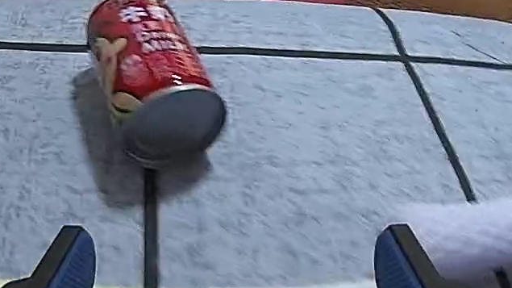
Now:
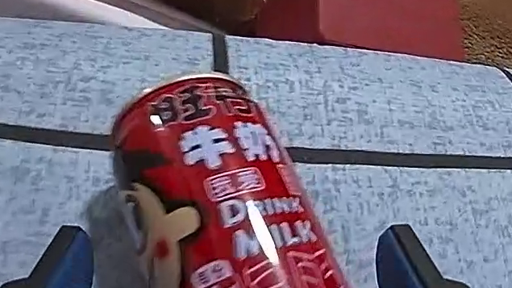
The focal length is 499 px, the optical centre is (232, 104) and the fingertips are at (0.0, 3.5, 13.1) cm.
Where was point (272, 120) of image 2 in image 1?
[188, 33]
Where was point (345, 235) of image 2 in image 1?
[231, 89]
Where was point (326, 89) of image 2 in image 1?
[226, 17]
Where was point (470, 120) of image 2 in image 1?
[333, 32]
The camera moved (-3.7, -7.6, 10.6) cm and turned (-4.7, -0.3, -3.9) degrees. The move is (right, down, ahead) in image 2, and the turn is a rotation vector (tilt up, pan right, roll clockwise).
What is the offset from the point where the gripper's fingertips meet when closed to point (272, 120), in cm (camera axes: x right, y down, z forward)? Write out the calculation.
Same point in image 1: (188, 33)
Lens distortion: small
Without the rotation = (188, 33) rotated by (4.7, 0.3, 3.9) degrees = (196, -12)
Shift in y = -12 − 120 = -132 px
Pixels from centre = -12 − 104 = -116 px
Depth = (focal length × move down − pixels from centre × move ahead) ÷ shift = (499 × (-7.6) − (-116) × 10.6) ÷ (-132) = (-3792.4 − (-1229.6)) ÷ (-132) = -2562.8 ÷ (-132) = 19.4 cm
Right of the camera = (x − centre x) × depth ÷ focal length = (272 − 232) × 19.4 ÷ 499 = 1.6 cm
Down from the camera = (y − centre y) × depth ÷ focal length = (120 − 104) × 19.4 ÷ 499 = 0.6 cm
Offset = (right, down, depth) − fingertips = (1.6, 0.6, 19.4) − (0.0, 3.5, 13.1) = (1.6, -2.9, 6.3) cm
Between the fingers? no
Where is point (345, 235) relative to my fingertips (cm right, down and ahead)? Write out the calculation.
Same point in image 1: (231, 89)
Lens distortion: small
Without the rotation = (231, 89) rotated by (4.7, 0.3, 3.9) degrees = (236, 48)
Shift in y = 48 − 235 = -187 px
Pixels from centre = 48 − 104 = -56 px
Depth = (focal length × move down − pixels from centre × move ahead) ÷ shift = (499 × (-7.6) − (-56) × 10.6) ÷ (-187) = (-3792.4 − (-593.6)) ÷ (-187) = -3198.8 ÷ (-187) = 17.1 cm
Right of the camera ≈ 4.0 cm
Down from the camera ≈ 4.7 cm
Offset = (right, down, depth) − fingertips = (4.0, 4.7, 17.1) − (0.0, 3.5, 13.1) = (4.0, 1.2, 4.0) cm
Between the fingers? no
